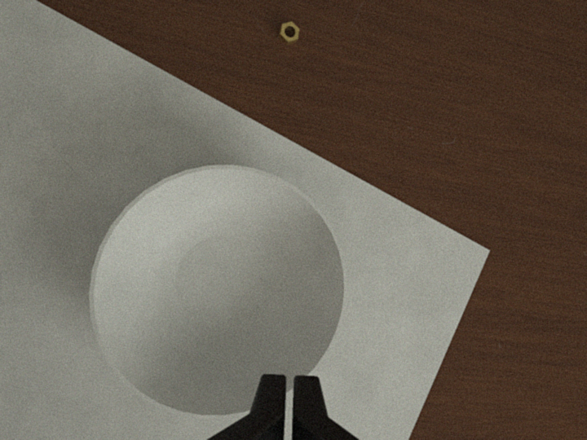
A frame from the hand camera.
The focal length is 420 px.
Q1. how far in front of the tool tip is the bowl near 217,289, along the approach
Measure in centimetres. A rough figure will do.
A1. 21 cm

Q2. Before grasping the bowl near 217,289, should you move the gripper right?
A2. no

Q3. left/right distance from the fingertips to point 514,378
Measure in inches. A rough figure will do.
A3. right by 9 in

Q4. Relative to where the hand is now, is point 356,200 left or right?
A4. right

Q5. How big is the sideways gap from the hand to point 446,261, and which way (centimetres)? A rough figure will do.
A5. right by 15 cm

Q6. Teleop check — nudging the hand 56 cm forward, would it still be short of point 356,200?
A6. no

